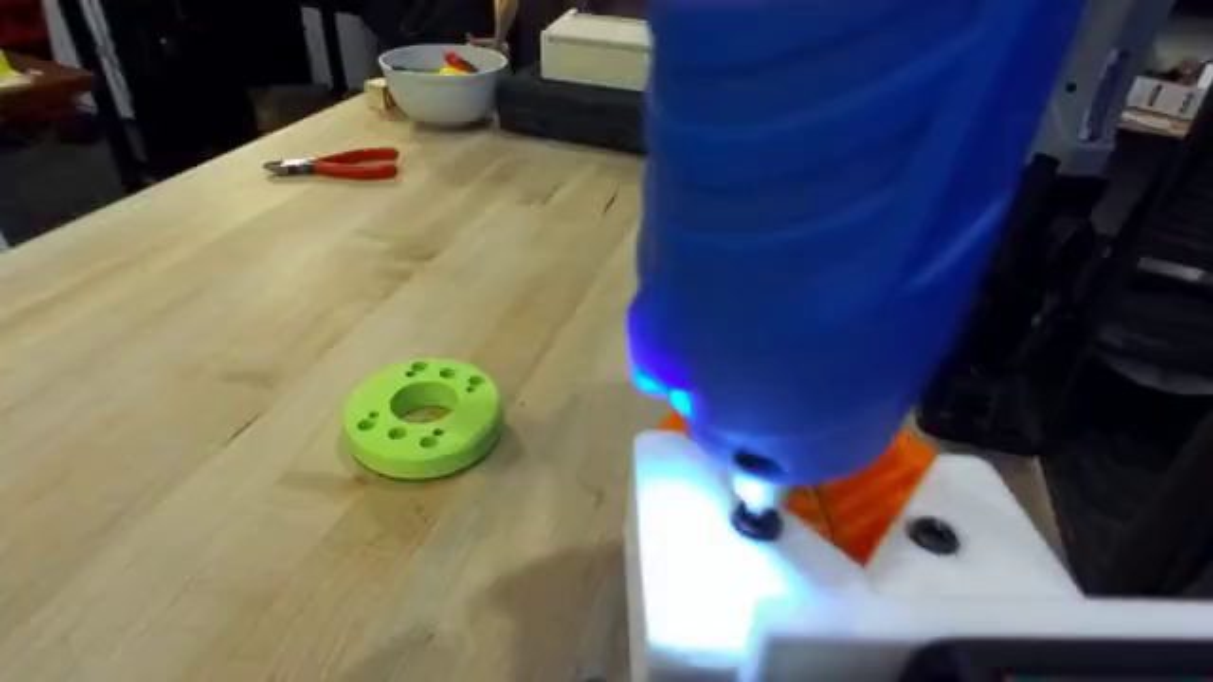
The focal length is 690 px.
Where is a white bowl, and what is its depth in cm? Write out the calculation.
Location: (442, 80)
Edges: (387, 85), (497, 85)
Apparent size = 497 - 387 = 110 px
True size: about 12.6 cm
Depth = focal length * true size / apparent size = 690 * 12.6 / 110 = 79.0 cm
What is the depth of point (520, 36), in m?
0.910
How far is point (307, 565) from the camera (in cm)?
32.8
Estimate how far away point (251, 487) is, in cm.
36.5
